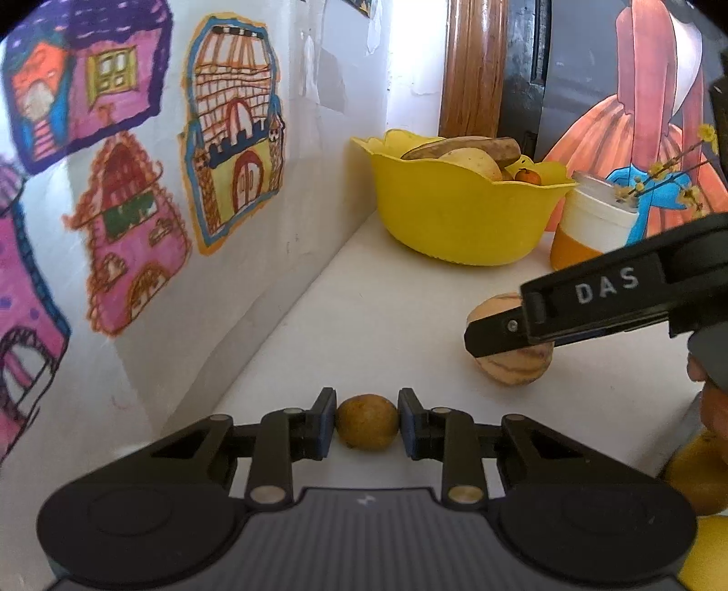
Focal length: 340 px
range to the spot at pixel x=571, y=237:
282 millimeters.
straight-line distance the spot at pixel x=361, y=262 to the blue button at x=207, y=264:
Not in the image.
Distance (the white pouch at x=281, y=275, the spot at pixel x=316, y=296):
White pouch not visible.
the small round brown fruit at x=366, y=422 distance from lens:
133 millimeters.
